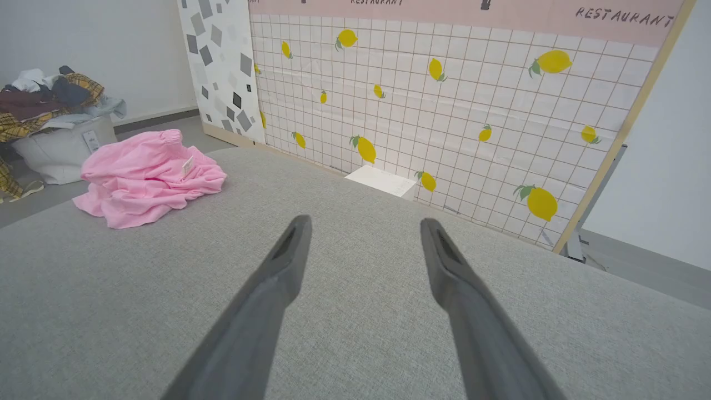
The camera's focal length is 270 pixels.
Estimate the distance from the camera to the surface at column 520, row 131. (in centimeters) 73.6 centimetres
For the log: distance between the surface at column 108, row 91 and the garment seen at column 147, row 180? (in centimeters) 169.1 centimetres
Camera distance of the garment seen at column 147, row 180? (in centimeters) 36.1 centimetres
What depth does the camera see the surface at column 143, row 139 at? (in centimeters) 36.5 centimetres
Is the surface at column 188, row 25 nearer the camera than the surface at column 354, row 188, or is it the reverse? the surface at column 354, row 188
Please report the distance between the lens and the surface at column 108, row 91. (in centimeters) 149.0 centimetres
